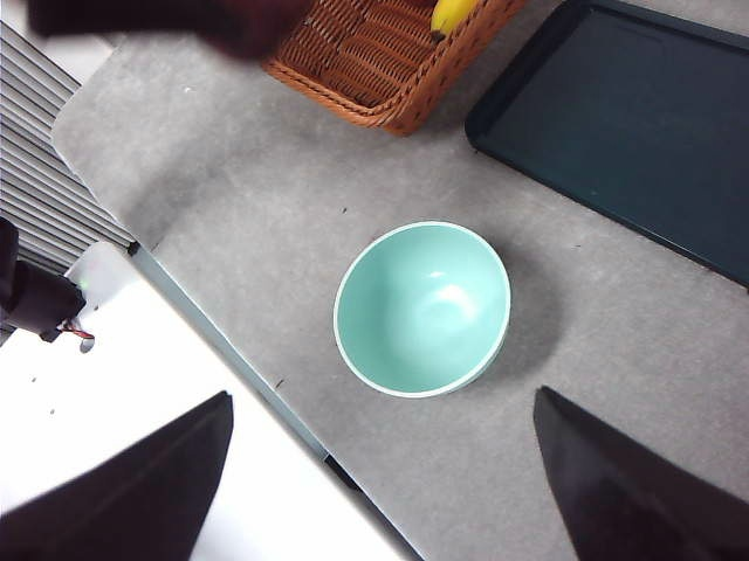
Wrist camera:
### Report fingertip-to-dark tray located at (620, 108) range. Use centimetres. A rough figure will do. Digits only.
36

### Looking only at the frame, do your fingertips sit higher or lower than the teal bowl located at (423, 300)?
Lower.

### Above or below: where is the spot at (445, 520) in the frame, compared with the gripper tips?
Below.

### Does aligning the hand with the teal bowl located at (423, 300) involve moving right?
Yes.

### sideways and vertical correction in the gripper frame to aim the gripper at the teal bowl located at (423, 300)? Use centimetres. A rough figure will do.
3 to the right, 9 down

